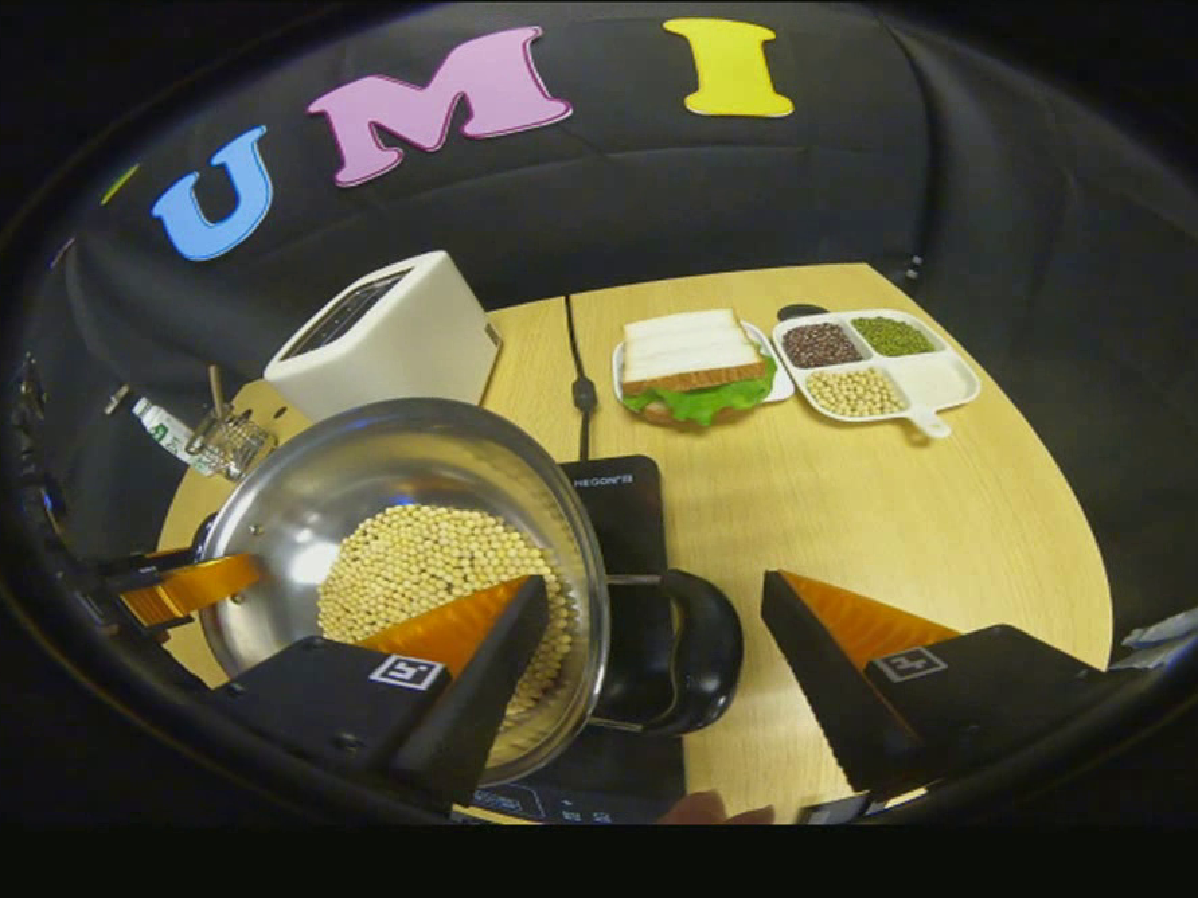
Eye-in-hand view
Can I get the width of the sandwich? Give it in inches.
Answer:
4.2
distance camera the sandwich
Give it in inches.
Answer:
10.7
